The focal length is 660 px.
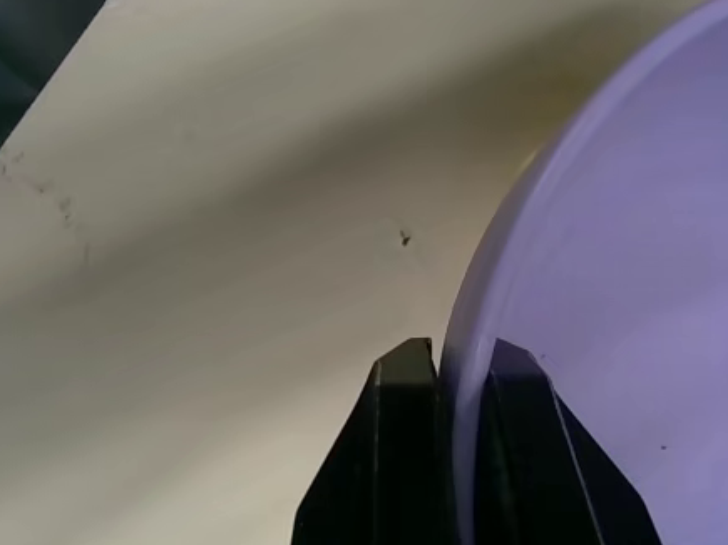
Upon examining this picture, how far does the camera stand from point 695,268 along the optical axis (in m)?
0.121

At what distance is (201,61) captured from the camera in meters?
0.248

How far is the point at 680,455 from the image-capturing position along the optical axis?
0.416 ft

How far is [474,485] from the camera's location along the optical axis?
0.241 feet

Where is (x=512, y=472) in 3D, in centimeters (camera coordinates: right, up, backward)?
(1.5, -2.0, -6.4)

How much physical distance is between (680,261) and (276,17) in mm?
188

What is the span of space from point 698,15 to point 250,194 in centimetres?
18.7

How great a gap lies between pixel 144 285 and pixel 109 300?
0.040 ft

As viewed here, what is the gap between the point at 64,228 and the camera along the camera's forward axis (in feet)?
0.758

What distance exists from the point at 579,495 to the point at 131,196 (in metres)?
0.207

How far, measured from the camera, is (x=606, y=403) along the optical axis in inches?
4.77

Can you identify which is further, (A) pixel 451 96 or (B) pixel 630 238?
(A) pixel 451 96

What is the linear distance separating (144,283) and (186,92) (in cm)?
7.0

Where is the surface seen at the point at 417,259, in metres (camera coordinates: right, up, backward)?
(0.020, 0.005, -0.249)

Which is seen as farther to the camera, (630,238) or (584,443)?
(630,238)

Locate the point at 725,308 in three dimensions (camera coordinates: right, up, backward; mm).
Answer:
(72, -7, -126)

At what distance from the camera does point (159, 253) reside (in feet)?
0.771

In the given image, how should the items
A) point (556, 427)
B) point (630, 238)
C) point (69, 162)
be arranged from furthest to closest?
point (69, 162) → point (630, 238) → point (556, 427)

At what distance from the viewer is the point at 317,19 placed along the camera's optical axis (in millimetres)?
258

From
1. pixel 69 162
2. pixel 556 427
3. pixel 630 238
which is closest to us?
pixel 556 427

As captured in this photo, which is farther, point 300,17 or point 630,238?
point 300,17

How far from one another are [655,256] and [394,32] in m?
0.176

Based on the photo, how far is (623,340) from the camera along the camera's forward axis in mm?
120
